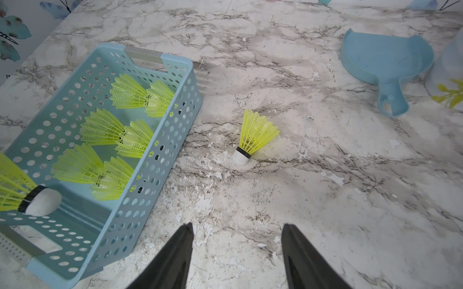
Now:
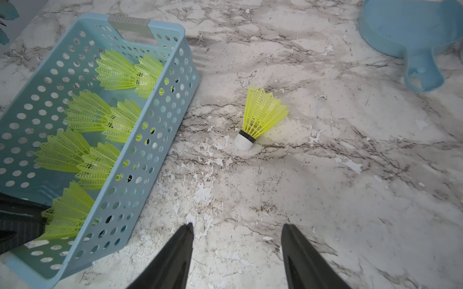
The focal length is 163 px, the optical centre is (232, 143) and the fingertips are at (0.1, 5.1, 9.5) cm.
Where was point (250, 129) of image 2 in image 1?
[246, 146]
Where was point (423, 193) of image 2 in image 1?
[396, 204]
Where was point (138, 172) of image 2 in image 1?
[147, 184]
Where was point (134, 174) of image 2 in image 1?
[144, 186]
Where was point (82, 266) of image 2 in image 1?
[96, 270]
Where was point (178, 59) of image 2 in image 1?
[186, 87]
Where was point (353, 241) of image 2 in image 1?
[336, 247]
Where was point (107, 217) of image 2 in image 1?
[120, 225]
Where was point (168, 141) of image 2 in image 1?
[173, 157]
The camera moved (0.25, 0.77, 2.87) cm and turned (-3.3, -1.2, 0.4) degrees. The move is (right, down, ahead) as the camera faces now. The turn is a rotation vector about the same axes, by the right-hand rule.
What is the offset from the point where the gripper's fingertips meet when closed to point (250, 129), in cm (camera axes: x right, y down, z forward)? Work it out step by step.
Match in image 1: (246, 146)
Lens distortion: small
Corrected for the turn = (246, 146) rotated by (3.3, 1.2, -0.4) degrees = (249, 136)
Parallax in y = 136 − 129 = 7 px, too small to triangulate
Estimated depth ≈ 21.9 cm
Right of the camera ≈ 2.4 cm
Down from the camera ≈ -1.7 cm
From the fingertips = (right, down, depth) − fingertips = (2.4, -1.7, 21.9) − (0.1, 5.1, 9.5) = (2.3, -6.8, 12.4) cm
If I closed now, would that point be between the fingertips? no
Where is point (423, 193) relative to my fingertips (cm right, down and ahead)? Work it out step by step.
Match in image 1: (396, 204)
Lens distortion: small
Corrected for the turn = (396, 204) rotated by (3.3, 1.2, -0.4) degrees = (400, 194)
Parallax in x = 400 − 423 = -23 px
Pixels from centre = 400 − 232 = 168 px
Depth = (focal length × move right − pixels from centre × move ahead) / parallax = (163 × 0.25 − 168 × 2.87) / (-23) = (40.75 − 482.16) / (-23) = -441.41 / (-23) = 19.2 cm
Right of the camera ≈ 22.7 cm
Down from the camera ≈ 5.6 cm
From the fingertips = (right, down, depth) − fingertips = (22.7, 5.6, 19.2) − (0.1, 5.1, 9.5) = (22.6, 0.5, 9.7) cm
If I closed now, would that point be between the fingertips? no
